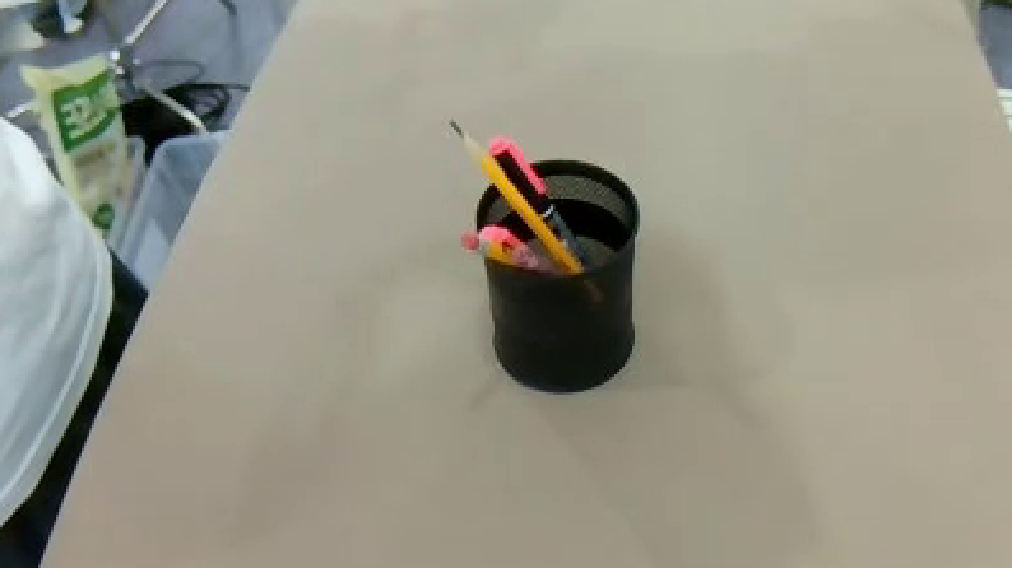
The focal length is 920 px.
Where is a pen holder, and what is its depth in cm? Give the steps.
Location: (564, 334)
Edge pixels: (487, 273), (630, 279)
Apparent size = sqrt((630 - 487)^2 + (279 - 273)^2) = 143 px
True size: about 7.2 cm
Distance = focal length * true size / apparent size = 920 * 7.2 / 143 = 46.3 cm
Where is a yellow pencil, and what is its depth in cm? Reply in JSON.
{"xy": [554, 245], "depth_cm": 45.2}
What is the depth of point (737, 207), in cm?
59.2
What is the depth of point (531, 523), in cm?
47.3
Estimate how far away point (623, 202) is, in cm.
47.2
